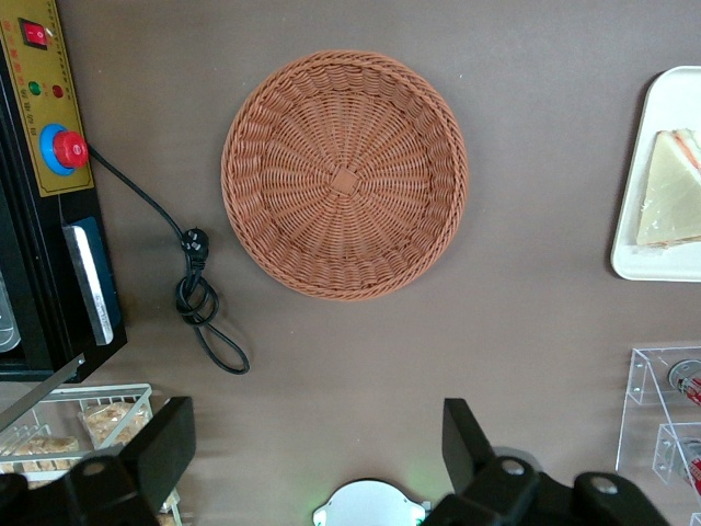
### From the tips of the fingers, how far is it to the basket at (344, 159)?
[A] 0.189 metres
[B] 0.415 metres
B

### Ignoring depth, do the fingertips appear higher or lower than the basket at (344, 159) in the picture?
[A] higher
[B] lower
B

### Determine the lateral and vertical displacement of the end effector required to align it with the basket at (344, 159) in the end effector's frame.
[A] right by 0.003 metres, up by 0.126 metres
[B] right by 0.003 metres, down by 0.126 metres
A

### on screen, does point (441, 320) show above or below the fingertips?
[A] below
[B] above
B

